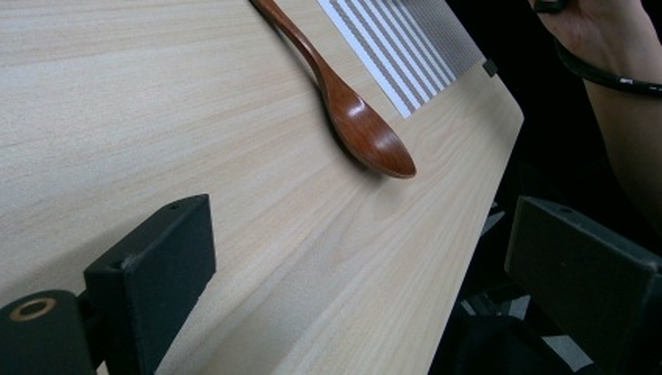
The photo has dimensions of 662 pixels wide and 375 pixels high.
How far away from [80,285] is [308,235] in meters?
0.082

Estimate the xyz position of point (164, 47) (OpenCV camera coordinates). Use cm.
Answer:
(-7.0, -5.9, 14.3)

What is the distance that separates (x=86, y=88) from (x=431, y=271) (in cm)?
18.0

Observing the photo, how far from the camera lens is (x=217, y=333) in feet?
0.358

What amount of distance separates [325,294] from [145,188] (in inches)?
3.14

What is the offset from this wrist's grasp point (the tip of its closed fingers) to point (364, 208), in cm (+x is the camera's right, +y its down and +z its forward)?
(0.8, 0.5, 6.6)

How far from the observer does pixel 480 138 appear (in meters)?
0.321

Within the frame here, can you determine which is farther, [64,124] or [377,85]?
[377,85]

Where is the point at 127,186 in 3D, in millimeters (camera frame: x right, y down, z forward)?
(-67, 0, 111)

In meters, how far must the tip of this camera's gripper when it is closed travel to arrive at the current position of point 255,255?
0.047

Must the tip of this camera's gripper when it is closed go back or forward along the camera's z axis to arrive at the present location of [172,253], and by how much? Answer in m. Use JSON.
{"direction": "back", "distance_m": 0.043}

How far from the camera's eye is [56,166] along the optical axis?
0.332 ft

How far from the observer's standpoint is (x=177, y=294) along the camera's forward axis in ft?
0.236

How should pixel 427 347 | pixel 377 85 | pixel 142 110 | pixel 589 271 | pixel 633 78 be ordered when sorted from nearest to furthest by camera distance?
1. pixel 589 271
2. pixel 142 110
3. pixel 427 347
4. pixel 377 85
5. pixel 633 78

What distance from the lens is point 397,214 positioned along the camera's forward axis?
193 mm

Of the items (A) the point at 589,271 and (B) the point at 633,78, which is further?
(B) the point at 633,78

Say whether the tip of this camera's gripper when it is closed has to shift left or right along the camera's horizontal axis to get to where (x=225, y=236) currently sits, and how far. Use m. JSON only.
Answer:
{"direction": "left", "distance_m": 0.049}

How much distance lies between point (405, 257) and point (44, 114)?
0.163 metres

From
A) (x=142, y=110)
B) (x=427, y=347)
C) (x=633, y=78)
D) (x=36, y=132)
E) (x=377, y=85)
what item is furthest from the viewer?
(x=633, y=78)

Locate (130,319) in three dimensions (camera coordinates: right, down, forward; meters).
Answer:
(-0.034, 0.023, 0.057)

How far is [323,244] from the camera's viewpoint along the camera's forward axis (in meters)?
0.152

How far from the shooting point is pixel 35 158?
3.88 inches

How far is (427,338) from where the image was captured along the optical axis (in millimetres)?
166

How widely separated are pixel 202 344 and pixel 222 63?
0.398 feet

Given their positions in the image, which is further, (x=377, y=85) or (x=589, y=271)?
(x=377, y=85)

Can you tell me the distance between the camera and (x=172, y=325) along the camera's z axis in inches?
2.76
